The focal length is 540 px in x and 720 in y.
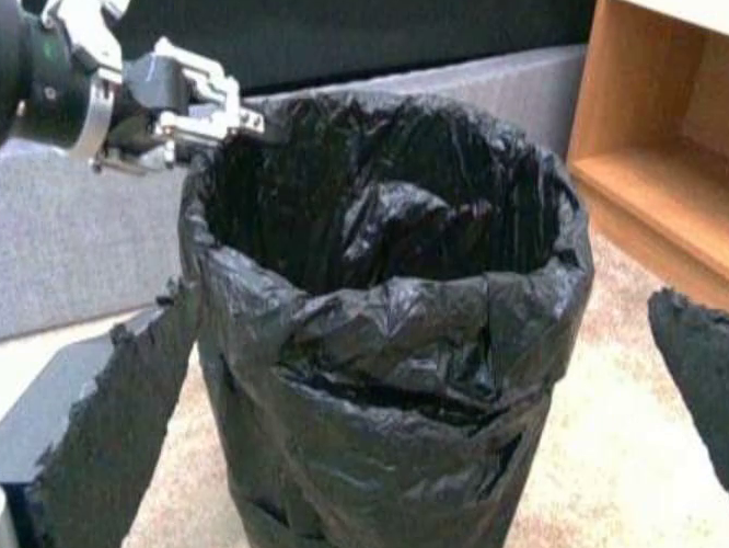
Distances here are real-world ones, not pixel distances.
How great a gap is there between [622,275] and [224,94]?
662 millimetres

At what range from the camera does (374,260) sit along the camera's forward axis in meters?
0.48

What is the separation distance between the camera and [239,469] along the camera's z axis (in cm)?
34.2

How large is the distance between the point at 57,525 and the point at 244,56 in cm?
64.8

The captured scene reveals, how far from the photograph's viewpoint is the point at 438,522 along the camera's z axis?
282 mm

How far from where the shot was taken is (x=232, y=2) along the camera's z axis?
0.64 metres

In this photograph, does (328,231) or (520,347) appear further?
(328,231)

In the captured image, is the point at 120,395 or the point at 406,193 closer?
the point at 120,395

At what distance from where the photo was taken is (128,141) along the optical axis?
32.0cm

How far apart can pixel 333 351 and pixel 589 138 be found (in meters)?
0.79

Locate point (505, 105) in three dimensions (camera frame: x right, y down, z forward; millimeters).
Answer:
(230, -204, 866)

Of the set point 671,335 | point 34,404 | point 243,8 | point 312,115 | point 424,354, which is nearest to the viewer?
point 34,404

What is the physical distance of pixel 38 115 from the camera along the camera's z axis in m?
0.28

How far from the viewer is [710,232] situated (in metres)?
0.76

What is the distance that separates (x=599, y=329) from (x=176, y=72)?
23.33 inches

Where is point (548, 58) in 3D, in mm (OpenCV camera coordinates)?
(312, -271, 897)

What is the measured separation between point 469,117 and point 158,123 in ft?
0.79

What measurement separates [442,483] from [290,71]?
0.53 m

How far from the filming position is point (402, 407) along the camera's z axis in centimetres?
25.8

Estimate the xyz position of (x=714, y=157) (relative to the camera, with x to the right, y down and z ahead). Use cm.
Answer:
(64.3, -16.0, 95.6)

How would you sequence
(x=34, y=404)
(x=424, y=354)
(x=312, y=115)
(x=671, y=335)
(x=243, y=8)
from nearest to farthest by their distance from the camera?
(x=34, y=404)
(x=671, y=335)
(x=424, y=354)
(x=312, y=115)
(x=243, y=8)

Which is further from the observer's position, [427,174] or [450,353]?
[427,174]

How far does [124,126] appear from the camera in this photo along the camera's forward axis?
12.17 inches
